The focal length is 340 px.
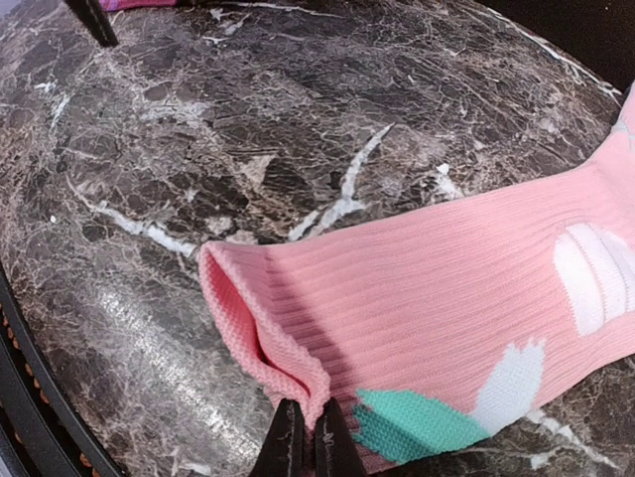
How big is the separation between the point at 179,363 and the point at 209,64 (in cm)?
15.5

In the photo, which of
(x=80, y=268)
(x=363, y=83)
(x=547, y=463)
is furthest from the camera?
(x=363, y=83)

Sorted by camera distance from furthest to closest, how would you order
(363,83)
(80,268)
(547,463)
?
1. (363,83)
2. (80,268)
3. (547,463)

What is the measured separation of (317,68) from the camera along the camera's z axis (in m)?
0.162

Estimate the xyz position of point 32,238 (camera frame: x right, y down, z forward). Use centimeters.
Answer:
(-14.0, 0.0, 13.3)

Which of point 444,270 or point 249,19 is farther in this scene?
point 249,19

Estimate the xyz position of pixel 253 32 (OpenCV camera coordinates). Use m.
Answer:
(-0.033, -0.126, 0.180)

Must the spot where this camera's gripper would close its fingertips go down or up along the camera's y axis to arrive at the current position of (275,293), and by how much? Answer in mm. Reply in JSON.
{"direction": "up", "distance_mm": 35}

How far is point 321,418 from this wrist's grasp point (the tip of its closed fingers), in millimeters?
16

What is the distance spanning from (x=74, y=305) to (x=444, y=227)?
0.152 metres

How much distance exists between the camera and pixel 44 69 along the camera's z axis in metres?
0.196

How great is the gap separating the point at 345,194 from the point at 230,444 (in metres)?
0.101

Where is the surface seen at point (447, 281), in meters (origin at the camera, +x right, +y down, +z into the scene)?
(0.047, 0.014, 0.107)

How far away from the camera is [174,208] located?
0.134 metres

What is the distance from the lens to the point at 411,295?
0.105 meters

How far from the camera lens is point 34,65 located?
20.3 centimetres

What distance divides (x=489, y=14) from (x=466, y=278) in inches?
8.18

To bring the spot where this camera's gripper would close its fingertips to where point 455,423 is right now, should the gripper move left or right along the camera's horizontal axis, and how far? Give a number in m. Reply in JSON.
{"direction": "right", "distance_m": 0.045}

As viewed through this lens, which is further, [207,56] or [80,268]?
[207,56]

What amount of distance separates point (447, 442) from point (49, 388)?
6.04 inches

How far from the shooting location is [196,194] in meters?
0.136

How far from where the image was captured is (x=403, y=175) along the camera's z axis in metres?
0.134

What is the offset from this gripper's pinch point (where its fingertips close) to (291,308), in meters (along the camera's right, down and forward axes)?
(-0.006, -0.030, 0.011)

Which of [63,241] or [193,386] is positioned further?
[63,241]

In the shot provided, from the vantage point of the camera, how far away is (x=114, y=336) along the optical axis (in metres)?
0.114

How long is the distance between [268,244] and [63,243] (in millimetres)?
100

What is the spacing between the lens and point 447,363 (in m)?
0.096
